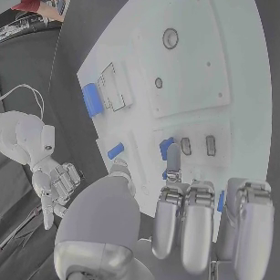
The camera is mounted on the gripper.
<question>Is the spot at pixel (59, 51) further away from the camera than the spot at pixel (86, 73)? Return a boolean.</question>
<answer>True</answer>
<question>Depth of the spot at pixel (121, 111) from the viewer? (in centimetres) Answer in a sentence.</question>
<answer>The distance between the lens and the spot at pixel (121, 111) is 24.9 centimeters.</answer>
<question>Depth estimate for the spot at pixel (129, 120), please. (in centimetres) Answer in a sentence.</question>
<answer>Measured from the camera, the spot at pixel (129, 120) is 24.3 centimeters away.</answer>
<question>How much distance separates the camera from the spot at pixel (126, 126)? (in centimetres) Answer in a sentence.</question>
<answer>Relative to the camera, the spot at pixel (126, 126) sits at a depth of 25.5 centimeters.</answer>
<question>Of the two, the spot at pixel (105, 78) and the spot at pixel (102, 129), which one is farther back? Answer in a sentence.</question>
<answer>Seen from the camera, of the spot at pixel (105, 78) and the spot at pixel (102, 129) the further one is the spot at pixel (102, 129).</answer>
